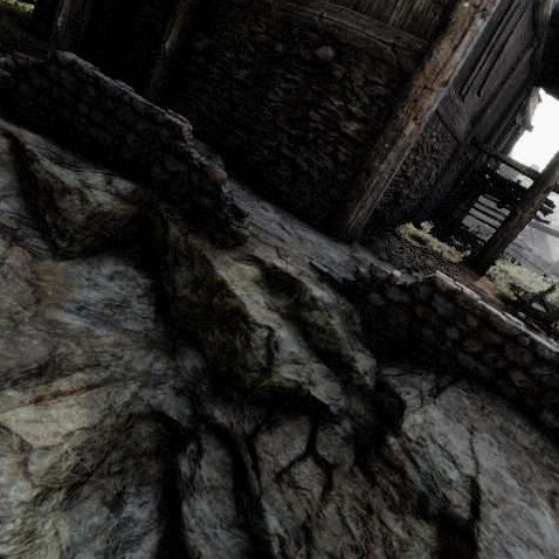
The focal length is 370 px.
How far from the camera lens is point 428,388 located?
12.8ft

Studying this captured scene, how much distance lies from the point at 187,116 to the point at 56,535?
7.37m

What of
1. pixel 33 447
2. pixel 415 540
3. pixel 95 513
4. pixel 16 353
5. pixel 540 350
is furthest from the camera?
pixel 540 350

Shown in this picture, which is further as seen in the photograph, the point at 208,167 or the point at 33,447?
the point at 208,167

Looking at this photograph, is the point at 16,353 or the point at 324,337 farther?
the point at 324,337

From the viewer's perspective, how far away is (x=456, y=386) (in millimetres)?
3969

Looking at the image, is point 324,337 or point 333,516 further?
point 324,337

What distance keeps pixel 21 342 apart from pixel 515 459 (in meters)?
4.47

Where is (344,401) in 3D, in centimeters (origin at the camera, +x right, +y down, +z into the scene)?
(65, 126, 385)

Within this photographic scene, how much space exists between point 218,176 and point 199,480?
3.08m

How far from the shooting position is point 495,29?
22.5ft

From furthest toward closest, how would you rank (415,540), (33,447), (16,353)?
(415,540) > (16,353) > (33,447)

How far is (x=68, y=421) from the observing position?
8.87ft

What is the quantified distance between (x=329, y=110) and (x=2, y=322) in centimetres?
562

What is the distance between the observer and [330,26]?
6.28 metres

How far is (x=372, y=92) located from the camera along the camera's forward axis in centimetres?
609

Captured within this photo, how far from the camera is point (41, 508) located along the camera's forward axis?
2.37m

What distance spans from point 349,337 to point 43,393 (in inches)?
116

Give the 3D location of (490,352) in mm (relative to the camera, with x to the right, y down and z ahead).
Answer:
(2130, 760, 3999)

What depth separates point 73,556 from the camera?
255cm

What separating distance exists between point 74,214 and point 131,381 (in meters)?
1.65

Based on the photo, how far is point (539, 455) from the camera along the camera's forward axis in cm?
374

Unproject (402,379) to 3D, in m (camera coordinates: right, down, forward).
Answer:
(1.28, 1.06, 4.02)
